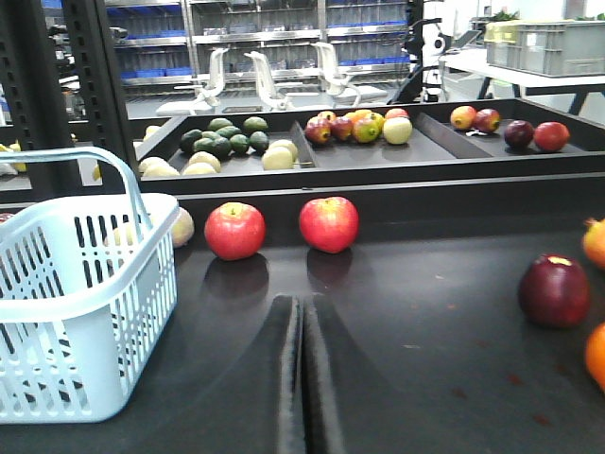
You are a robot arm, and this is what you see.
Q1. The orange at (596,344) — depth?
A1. 17.7 inches

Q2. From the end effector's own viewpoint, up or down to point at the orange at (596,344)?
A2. down

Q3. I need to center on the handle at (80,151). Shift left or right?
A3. left

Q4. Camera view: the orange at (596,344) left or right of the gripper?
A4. right

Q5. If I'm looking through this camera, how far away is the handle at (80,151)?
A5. 18.4 inches

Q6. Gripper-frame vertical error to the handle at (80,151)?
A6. 1.6 inches down

